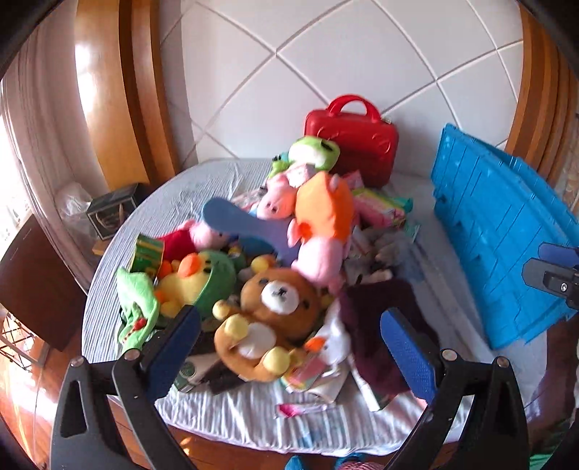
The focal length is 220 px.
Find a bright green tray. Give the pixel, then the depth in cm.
I don't see a bright green tray.
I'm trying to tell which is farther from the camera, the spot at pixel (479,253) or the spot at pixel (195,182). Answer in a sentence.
Of the spot at pixel (479,253) and the spot at pixel (195,182), the more remote from the camera is the spot at pixel (195,182).
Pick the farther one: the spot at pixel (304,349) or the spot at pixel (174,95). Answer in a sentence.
In this photo, of the spot at pixel (304,349) and the spot at pixel (174,95), the more distant one is the spot at pixel (174,95).
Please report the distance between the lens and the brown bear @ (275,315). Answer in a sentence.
The distance from the camera to the brown bear @ (275,315) is 28.1 cm.
